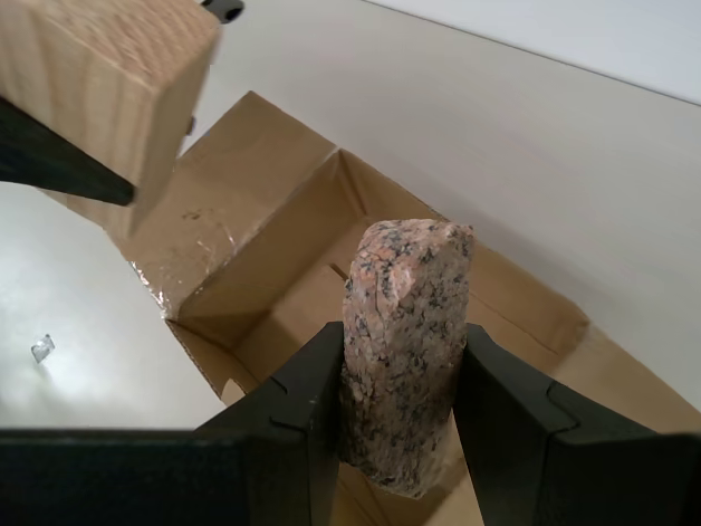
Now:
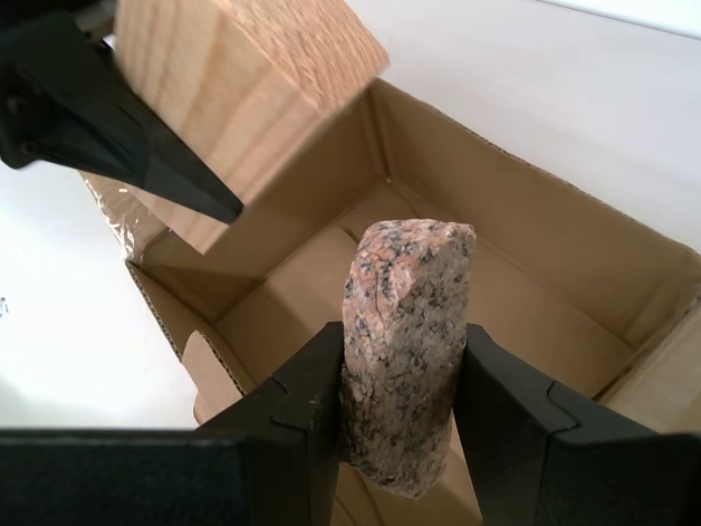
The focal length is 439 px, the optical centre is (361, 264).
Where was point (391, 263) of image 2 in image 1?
moved
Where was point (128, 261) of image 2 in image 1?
[168, 320]
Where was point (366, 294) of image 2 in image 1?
moved
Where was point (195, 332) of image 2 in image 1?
[231, 379]
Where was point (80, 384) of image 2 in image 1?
[128, 405]
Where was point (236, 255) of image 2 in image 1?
[246, 298]
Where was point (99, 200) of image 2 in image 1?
[140, 275]
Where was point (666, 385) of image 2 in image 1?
hidden
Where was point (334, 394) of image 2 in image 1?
on the gripper
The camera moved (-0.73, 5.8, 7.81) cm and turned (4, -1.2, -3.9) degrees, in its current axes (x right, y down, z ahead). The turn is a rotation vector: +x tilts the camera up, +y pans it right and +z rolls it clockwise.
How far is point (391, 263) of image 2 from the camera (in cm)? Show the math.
In image 1: it moved, so can't triangulate
Depth by eye ≈ 7.9 cm
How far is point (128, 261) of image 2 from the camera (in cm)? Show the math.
In image 1: (168, 320)
Lens distortion: small
Corrected for the turn = (168, 320) rotated by (-4, 1.2, 3.9) degrees = (173, 338)
Shift in y = 338 − 261 = 77 px
Pixels from centre = 338 − 264 = 74 px
Depth = (focal length × move down − pixels from centre × move ahead) ÷ shift = (439 × 5.8 − 74 × 7.81) ÷ 77 = (2546.2 − 577.94) ÷ 77 = 1968.26 ÷ 77 = 25.6 cm
